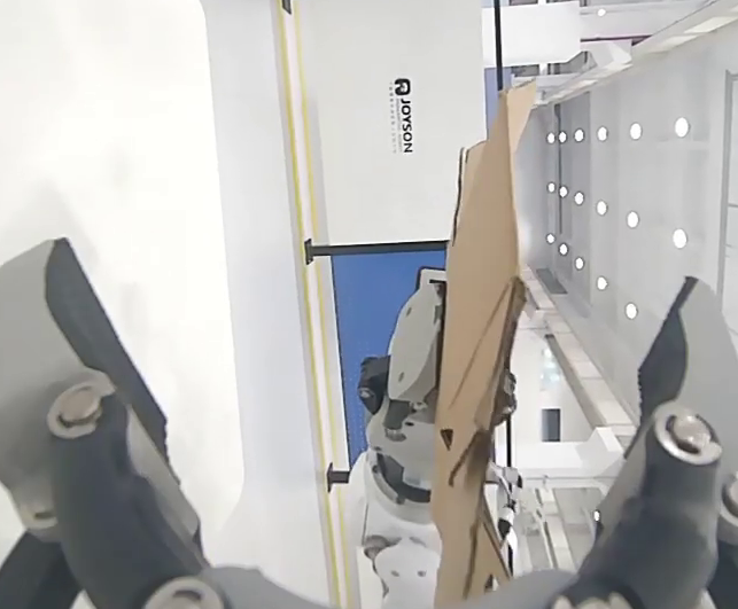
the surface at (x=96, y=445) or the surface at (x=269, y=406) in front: the surface at (x=96, y=445)
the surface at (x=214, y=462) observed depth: 63.4 centimeters
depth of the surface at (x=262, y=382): 248.5 centimeters
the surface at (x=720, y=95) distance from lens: 463.6 centimeters
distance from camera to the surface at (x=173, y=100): 51.9 centimeters
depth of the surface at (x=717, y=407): 8.9 centimeters
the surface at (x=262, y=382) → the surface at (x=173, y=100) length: 205.7 centimeters
